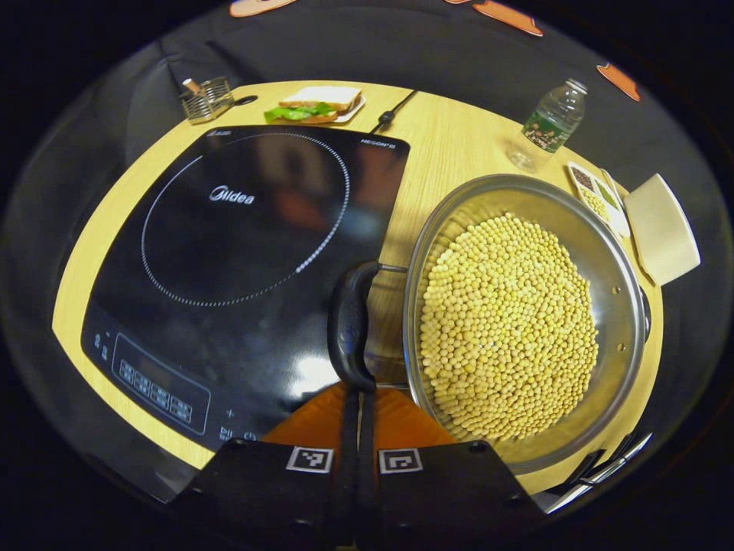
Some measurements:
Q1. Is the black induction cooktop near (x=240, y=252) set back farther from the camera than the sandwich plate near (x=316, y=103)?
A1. no

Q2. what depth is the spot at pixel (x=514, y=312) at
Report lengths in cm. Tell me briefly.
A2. The camera sees the spot at pixel (x=514, y=312) at a depth of 17.1cm.

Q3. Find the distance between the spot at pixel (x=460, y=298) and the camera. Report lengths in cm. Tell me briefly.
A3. In camera coordinates, the spot at pixel (x=460, y=298) has a depth of 17.2cm.

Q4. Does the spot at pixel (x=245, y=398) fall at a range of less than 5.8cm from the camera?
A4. no

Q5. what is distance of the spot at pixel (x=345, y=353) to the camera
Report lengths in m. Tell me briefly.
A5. The depth of the spot at pixel (x=345, y=353) is 0.114m.

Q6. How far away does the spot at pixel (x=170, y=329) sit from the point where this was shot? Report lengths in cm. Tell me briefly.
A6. The spot at pixel (x=170, y=329) lies at roughly 12.1cm from the camera.

